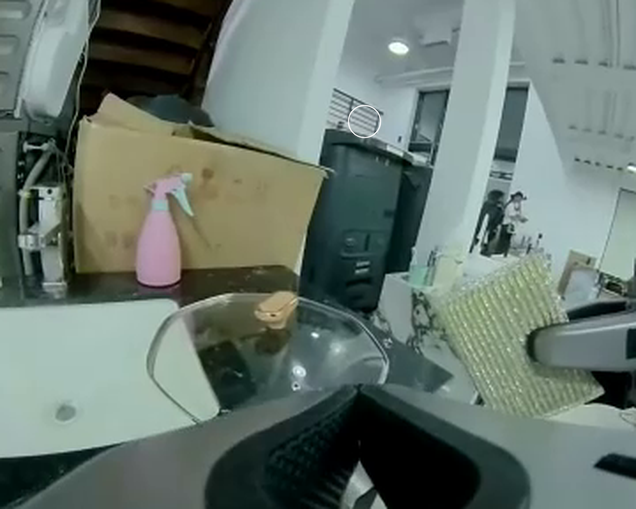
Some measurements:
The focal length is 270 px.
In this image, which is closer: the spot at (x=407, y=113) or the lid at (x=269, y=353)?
the lid at (x=269, y=353)

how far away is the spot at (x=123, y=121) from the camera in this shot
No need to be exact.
71 centimetres

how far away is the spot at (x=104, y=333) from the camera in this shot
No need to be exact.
32 centimetres

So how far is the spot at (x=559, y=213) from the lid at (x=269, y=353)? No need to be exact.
671 centimetres

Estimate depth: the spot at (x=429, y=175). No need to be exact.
156 centimetres

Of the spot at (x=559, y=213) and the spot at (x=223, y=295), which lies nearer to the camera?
the spot at (x=223, y=295)

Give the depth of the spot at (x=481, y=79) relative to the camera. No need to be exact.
110 centimetres

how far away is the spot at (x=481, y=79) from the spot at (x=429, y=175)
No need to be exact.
65 centimetres

